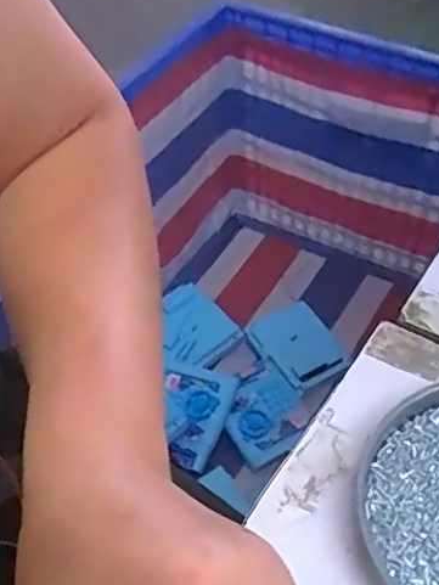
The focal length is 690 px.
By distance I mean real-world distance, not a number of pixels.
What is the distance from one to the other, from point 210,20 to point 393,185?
1.416ft

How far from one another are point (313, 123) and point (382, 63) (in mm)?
168

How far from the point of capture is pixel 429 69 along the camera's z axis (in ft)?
3.459

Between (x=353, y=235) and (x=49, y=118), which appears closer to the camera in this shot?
(x=49, y=118)

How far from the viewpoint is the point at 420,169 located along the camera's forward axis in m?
1.159

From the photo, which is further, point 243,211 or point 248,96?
point 243,211

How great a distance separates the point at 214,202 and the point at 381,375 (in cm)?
101.9

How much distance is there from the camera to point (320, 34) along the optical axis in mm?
1113

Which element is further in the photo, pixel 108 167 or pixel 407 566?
pixel 108 167

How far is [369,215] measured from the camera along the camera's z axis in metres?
1.279

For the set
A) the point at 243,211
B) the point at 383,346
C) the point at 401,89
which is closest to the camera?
the point at 383,346

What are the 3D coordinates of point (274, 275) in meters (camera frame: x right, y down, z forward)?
(0.116, -0.033, 1.462)

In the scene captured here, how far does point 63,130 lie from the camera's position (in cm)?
32.3

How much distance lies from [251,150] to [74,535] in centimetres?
119.6

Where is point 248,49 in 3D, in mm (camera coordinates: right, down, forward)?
(51, -399, 1224)

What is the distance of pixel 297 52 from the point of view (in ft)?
3.801

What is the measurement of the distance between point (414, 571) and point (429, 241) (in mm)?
1041

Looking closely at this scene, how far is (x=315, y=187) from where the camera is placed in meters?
1.313

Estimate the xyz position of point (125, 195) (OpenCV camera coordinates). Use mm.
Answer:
(-45, -45, 345)

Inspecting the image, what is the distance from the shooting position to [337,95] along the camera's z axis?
1160mm

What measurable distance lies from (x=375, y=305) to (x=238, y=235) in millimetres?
321

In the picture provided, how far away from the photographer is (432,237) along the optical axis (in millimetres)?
1236

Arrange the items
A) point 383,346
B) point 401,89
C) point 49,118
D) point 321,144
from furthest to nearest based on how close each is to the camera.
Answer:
1. point 321,144
2. point 401,89
3. point 383,346
4. point 49,118
